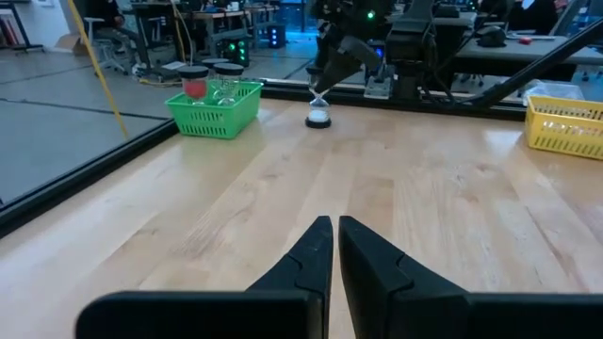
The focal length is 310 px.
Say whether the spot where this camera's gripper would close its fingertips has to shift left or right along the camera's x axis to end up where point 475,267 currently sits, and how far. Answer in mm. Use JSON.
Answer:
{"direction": "right", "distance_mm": 133}

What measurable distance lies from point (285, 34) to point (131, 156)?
4.495m

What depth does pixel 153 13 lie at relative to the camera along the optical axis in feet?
11.872

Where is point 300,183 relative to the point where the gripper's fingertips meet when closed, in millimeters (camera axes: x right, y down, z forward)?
(-14, -6, 259)

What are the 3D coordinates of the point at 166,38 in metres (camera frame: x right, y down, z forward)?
(-1.715, -1.680, 3.782)

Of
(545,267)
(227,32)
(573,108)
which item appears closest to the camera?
(545,267)

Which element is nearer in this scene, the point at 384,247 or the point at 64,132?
the point at 384,247

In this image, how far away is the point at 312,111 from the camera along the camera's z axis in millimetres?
530

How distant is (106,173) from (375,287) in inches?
16.05

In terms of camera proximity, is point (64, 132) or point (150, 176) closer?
point (150, 176)

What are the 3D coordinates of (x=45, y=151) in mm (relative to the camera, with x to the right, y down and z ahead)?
(-1891, -158, 2213)

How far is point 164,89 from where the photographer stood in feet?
11.758

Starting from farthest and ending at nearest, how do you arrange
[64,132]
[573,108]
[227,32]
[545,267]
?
[227,32]
[64,132]
[573,108]
[545,267]

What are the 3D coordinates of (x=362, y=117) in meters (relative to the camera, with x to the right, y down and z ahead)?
(0.110, -0.104, 0.573)

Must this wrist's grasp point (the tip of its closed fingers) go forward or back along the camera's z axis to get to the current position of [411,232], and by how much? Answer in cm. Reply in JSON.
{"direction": "forward", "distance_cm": 18.2}

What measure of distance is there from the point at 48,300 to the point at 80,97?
3957 millimetres

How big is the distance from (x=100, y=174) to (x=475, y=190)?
45.1 cm

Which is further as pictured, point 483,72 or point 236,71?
point 483,72

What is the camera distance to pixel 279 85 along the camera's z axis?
0.698 meters

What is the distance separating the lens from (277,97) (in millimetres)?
670

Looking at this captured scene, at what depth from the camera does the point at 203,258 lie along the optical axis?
26.0 cm

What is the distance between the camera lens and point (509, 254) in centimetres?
26.6

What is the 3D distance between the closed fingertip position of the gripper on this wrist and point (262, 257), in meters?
0.167

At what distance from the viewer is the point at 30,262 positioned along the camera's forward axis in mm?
254

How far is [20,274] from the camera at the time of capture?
0.243 meters

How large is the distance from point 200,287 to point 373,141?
1.106 feet

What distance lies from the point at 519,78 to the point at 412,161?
302mm
